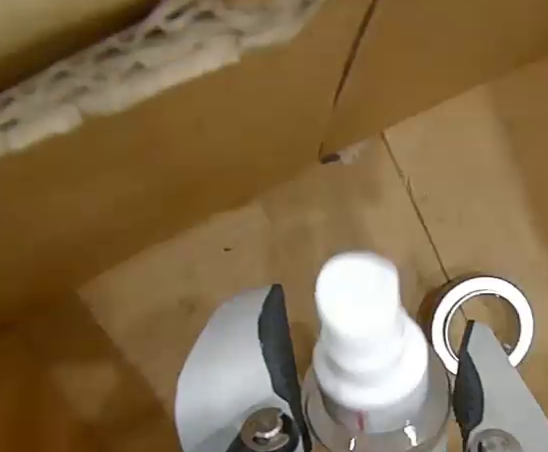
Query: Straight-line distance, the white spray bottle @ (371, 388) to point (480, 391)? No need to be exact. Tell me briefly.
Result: About 24 mm.
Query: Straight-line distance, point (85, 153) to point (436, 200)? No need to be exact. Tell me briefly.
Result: About 168 mm.
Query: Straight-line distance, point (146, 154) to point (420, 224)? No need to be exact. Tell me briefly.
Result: About 148 mm.
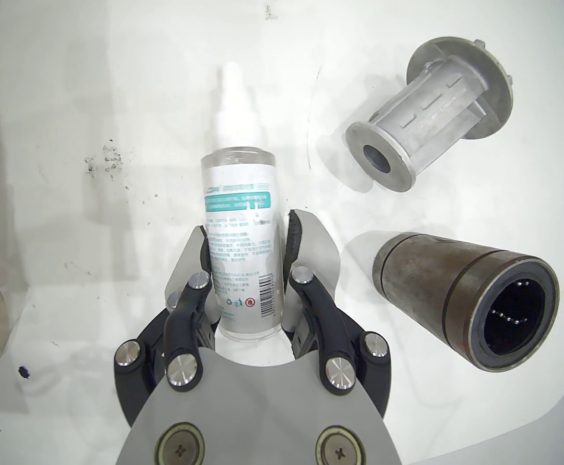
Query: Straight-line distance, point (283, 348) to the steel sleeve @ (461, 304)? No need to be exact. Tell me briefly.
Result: About 112 mm.
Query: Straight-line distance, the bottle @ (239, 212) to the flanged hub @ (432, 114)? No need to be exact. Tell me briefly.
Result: About 101 mm.
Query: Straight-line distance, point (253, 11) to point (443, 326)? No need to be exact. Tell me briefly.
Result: About 198 mm.
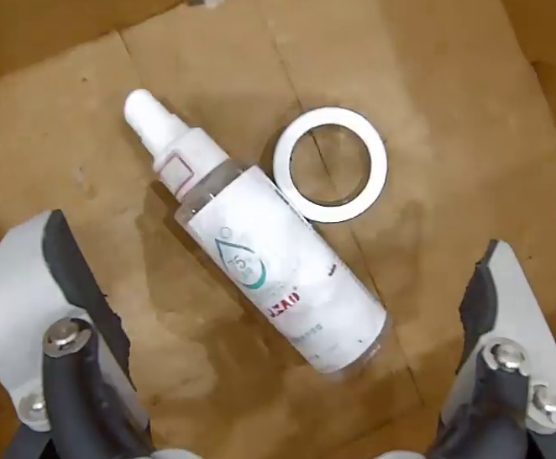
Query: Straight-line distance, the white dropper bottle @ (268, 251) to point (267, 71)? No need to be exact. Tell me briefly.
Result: About 86 mm.
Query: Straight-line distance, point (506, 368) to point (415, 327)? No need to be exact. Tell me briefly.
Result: About 116 mm.
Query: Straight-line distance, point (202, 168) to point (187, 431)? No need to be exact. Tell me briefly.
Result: About 119 mm.
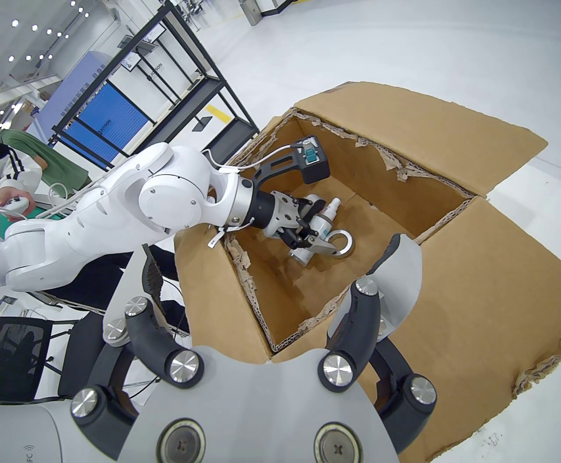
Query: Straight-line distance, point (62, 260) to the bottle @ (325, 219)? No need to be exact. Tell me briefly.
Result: About 402 mm.
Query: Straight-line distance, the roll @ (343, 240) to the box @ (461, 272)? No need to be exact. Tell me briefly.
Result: About 223 mm.
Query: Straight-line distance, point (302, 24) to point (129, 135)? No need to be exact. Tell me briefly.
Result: About 2828 mm.
